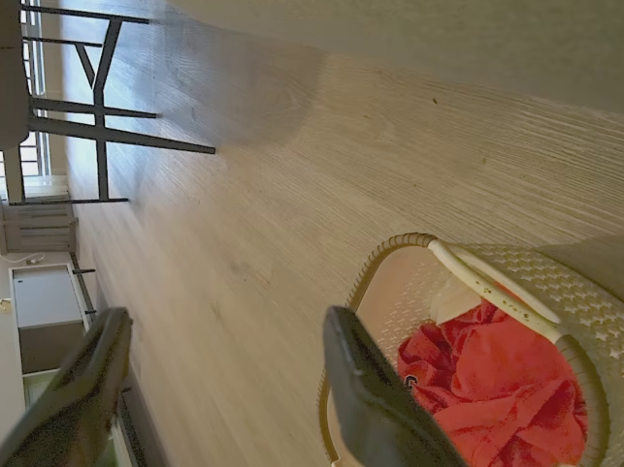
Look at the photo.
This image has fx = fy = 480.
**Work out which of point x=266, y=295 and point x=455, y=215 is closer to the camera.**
In the comparison between point x=266, y=295 and point x=455, y=215, the closer to the camera is point x=455, y=215.

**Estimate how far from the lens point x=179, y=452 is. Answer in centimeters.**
Point x=179, y=452 lies at roughly 165.0cm from the camera.

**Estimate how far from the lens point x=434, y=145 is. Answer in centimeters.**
Point x=434, y=145 sits 58.7cm from the camera.

